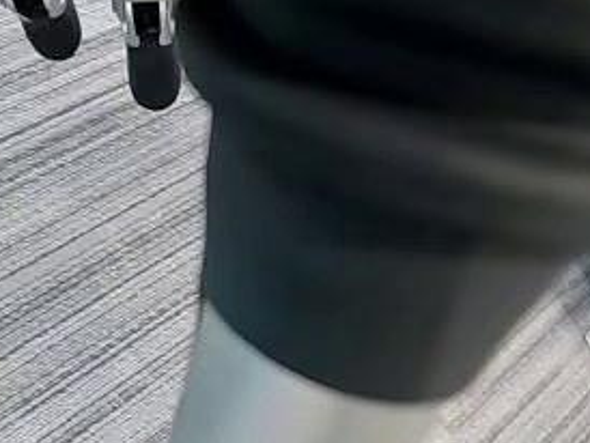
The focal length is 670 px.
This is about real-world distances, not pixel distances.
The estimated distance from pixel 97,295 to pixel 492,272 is 586 mm.
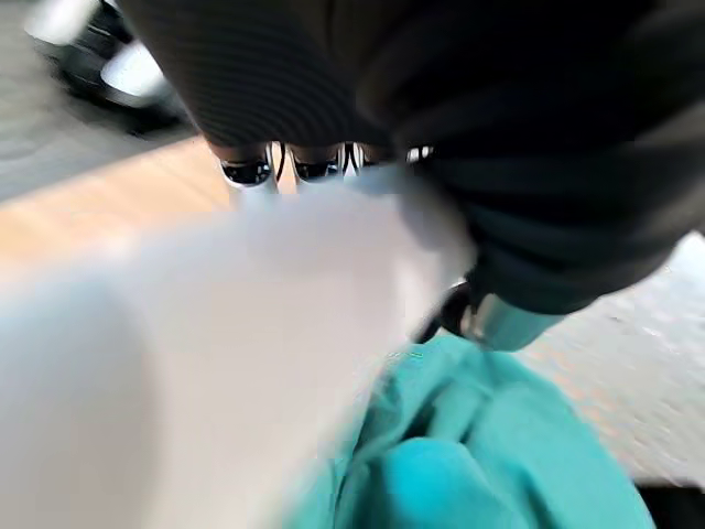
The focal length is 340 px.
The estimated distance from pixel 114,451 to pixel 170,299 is 31 mm.
